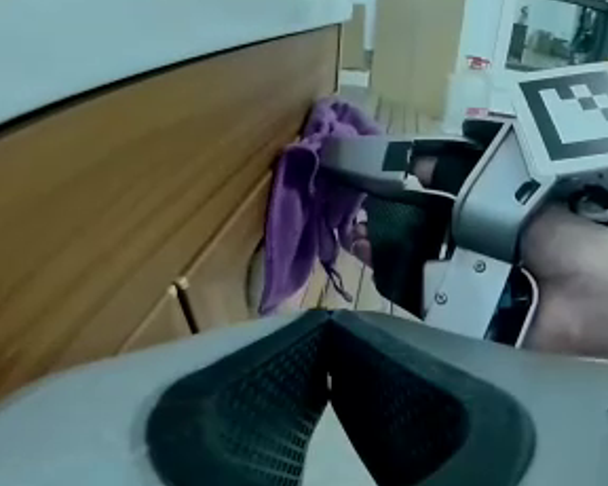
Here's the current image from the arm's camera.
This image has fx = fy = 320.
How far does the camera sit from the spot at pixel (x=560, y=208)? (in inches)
I'd say 5.0 in.
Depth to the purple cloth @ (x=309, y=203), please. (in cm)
The camera is 21.1 cm from the purple cloth @ (x=309, y=203).
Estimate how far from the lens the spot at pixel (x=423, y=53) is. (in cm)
Roughly 184.2 cm.
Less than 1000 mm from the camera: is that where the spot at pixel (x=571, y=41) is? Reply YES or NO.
NO.
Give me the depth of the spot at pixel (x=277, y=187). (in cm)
19.1 cm from the camera.
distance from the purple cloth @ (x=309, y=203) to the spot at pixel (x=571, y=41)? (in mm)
About 2926 mm apart.
